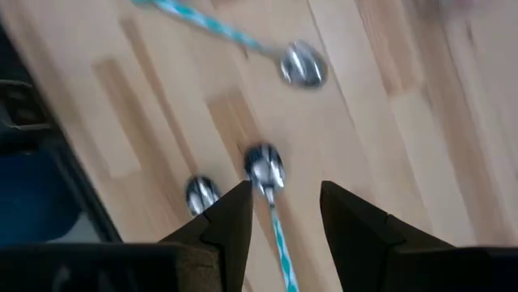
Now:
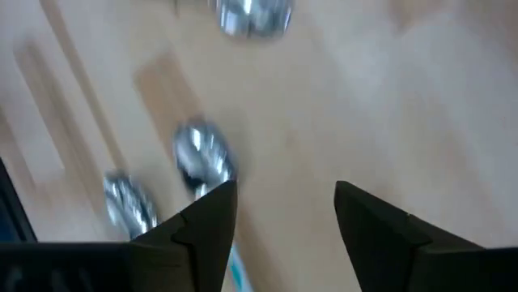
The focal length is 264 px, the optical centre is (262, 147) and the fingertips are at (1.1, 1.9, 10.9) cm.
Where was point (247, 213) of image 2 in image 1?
[289, 207]
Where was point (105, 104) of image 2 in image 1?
[181, 120]
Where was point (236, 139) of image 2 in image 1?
[283, 152]
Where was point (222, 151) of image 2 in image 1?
[279, 164]
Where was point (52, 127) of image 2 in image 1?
[129, 132]
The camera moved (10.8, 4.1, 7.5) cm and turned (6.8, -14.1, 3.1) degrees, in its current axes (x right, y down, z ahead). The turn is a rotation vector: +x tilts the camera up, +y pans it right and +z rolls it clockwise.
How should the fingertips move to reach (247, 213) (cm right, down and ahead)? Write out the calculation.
Same point in image 1: (289, 207)
Lens distortion: small
Without the rotation = (289, 207) rotated by (-6.8, 14.1, -3.1) degrees = (365, 242)
Shift in x = 365 - 247 = 118 px
Pixels from centre = 365 - 262 = 103 px
Depth = (focal length * move right - pixels from centre * move ahead) / shift = (264 * 10.8 - 103 * 7.5) / 118 = (2851.2 - 772.5) / 118 = 2078.7 / 118 = 17.6 cm
Right of the camera = (x - centre x) * depth / focal length = (247 - 262) * 17.6 / 264 = -1.0 cm
Down from the camera = (y - centre y) * depth / focal length = (213 - 147) * 17.6 / 264 = 4.4 cm
From the fingertips = (right, down, depth) - fingertips = (-1.0, 4.4, 17.6) - (1.1, 1.9, 10.9) = (-2.1, 2.5, 6.7) cm
Between the fingers? no
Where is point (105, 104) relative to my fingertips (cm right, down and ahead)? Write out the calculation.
Same point in image 1: (181, 120)
Lens distortion: small
Without the rotation = (181, 120) rotated by (-6.8, 14.1, -3.1) degrees = (248, 155)
Shift in x = 248 - 105 = 143 px
Pixels from centre = 248 - 262 = -14 px
Depth = (focal length * move right - pixels from centre * move ahead) / shift = (264 * 10.8 - (-14) * 7.5) / 143 = (2851.2 - (-105)) / 143 = 2956.2 / 143 = 20.7 cm
Right of the camera ≈ -12.5 cm
Down from the camera ≈ -3.4 cm
From the fingertips = (right, down, depth) - fingertips = (-12.5, -3.4, 20.7) - (1.1, 1.9, 10.9) = (-13.6, -5.3, 9.8) cm
Between the fingers? no
